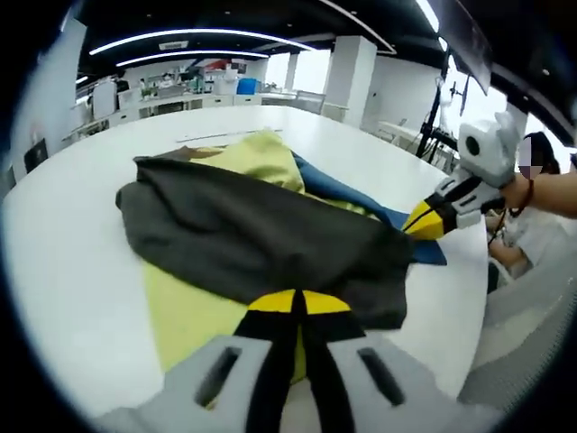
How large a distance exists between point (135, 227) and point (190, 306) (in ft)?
0.318

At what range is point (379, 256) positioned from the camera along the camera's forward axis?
13.6 centimetres

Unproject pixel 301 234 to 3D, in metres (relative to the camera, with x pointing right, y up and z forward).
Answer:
(0.004, -0.016, 0.139)

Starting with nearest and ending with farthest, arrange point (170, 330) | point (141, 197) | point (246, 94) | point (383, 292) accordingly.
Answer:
1. point (170, 330)
2. point (383, 292)
3. point (141, 197)
4. point (246, 94)

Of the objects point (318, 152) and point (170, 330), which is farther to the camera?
point (318, 152)

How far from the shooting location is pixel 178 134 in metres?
0.396

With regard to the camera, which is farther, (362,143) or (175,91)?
(175,91)

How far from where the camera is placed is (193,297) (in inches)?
4.16

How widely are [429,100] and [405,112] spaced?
712mm

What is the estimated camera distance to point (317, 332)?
0.226 feet

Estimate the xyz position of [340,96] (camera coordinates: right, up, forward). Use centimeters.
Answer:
(95.8, 254.1, 353.7)

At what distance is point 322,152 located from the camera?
38.7cm

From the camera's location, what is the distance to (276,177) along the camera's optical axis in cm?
18.1

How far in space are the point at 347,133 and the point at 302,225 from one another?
0.569 meters

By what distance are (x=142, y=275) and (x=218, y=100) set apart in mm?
2383

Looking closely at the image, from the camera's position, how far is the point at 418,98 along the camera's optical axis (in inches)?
119.84

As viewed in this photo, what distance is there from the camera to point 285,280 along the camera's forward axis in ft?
0.397
